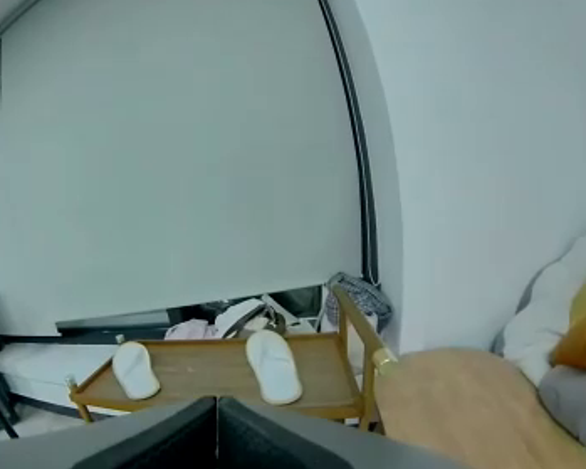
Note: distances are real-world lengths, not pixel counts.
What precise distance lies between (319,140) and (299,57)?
327 mm

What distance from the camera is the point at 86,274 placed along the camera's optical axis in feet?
3.10

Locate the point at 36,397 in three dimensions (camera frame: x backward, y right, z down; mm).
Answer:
(-854, -1583, 1007)

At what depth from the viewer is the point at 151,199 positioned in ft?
3.07

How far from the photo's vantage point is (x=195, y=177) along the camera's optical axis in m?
0.94

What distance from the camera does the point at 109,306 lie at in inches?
38.35

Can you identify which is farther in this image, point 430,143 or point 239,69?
point 239,69

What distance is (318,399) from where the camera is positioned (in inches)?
15.84

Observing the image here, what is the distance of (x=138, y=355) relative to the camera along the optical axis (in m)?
0.51

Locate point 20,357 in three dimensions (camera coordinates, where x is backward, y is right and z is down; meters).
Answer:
(-0.903, -1.726, 0.750)

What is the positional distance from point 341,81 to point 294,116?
0.23 m

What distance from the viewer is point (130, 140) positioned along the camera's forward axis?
0.90 meters

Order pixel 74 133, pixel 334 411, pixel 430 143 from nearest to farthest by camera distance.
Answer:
pixel 334 411
pixel 430 143
pixel 74 133

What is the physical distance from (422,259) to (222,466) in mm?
823

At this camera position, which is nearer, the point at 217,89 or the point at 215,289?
the point at 217,89

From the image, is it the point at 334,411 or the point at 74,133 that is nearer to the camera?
the point at 334,411

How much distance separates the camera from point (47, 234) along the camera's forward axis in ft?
2.97

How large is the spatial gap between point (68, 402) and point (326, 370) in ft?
5.00

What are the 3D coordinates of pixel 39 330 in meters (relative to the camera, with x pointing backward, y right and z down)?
(-0.963, -1.508, 0.539)

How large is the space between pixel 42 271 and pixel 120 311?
541mm

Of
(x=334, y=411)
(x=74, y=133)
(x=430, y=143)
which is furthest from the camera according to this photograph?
(x=74, y=133)

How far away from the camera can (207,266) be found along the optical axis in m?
1.00

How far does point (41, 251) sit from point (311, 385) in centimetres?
144.1
